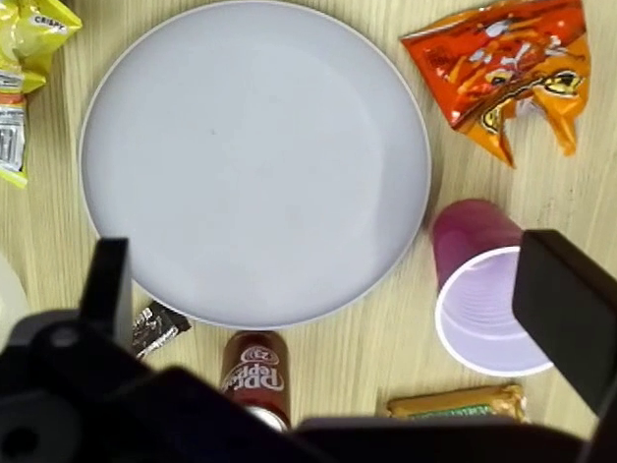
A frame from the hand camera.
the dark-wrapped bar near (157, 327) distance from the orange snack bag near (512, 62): 33.4 centimetres
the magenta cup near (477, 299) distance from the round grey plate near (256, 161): 19.1 centimetres
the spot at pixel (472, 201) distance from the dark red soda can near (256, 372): 20.8 centimetres
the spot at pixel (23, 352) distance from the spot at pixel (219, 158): 44.6 centimetres
